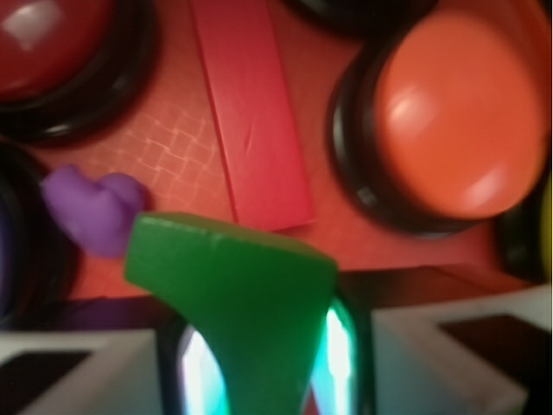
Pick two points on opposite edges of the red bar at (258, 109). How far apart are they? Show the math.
Actual size ~ 2.7 cm
Edge pixels: (215, 119), (288, 103)
Size in the image = sqrt((288 - 215)**2 + (119 - 103)**2) = 75 px
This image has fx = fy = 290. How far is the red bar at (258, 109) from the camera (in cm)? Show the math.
Distance = focal length * actual size / size in the image = 290 * 2.7 / 75 = 10.4 cm
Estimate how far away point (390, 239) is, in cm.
12.3
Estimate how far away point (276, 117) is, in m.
0.101
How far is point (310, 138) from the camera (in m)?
0.117
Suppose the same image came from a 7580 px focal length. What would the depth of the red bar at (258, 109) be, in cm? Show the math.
Distance = focal length * actual size / size in the image = 7580 * 2.7 / 75 = 272.9 cm
